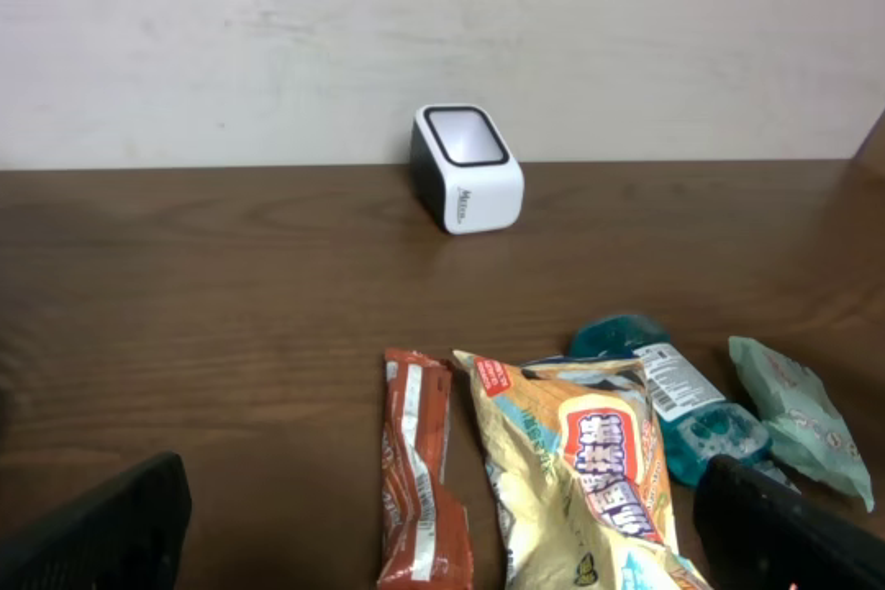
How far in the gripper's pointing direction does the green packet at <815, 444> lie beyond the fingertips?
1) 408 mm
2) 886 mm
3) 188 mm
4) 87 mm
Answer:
3
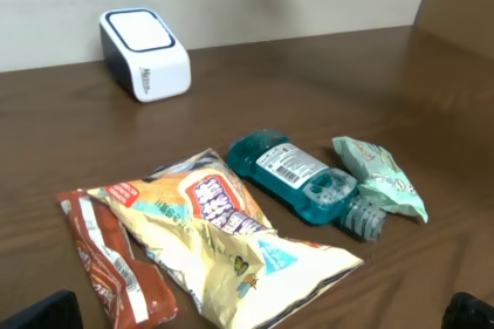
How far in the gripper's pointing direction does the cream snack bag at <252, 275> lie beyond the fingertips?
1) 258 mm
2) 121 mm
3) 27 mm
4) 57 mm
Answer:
2
